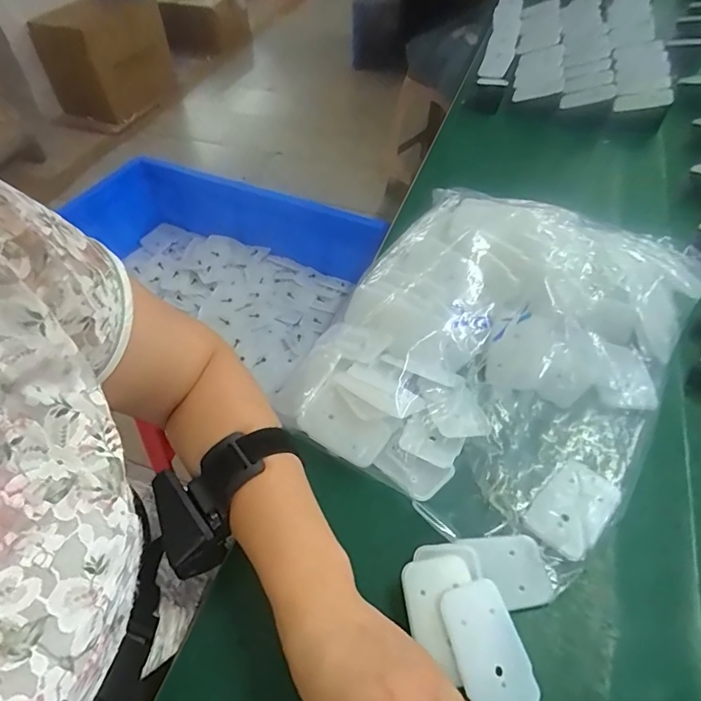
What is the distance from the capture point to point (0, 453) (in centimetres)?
18.1

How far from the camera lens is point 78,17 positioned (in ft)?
5.690

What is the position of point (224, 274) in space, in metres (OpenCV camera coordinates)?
(-0.217, -0.130, 0.821)

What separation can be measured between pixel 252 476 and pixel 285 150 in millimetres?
1876

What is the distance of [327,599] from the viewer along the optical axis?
0.260m

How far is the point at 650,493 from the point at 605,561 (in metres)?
0.074

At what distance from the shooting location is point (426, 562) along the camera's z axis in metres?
0.308

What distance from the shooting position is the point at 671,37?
723mm

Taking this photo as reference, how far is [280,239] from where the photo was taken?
2.794 feet

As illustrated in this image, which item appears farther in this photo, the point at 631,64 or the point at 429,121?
the point at 429,121

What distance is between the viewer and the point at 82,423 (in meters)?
0.206

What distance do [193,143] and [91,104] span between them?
1.342 feet

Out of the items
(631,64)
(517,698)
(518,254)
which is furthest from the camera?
(631,64)

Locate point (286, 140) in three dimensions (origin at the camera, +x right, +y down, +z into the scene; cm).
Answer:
(-26.6, -86.3, 198.7)

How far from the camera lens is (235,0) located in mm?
2184

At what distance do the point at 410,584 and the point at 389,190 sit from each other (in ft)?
5.013

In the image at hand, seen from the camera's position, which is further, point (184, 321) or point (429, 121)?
point (429, 121)

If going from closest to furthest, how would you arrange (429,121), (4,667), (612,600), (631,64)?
1. (4,667)
2. (612,600)
3. (631,64)
4. (429,121)

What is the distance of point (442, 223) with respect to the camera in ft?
1.547

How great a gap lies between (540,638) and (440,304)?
0.256 metres

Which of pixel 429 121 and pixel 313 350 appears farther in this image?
pixel 429 121

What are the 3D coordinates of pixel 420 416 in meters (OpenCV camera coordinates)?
(0.052, 0.049, 0.360)

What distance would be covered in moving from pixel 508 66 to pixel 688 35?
0.820 ft
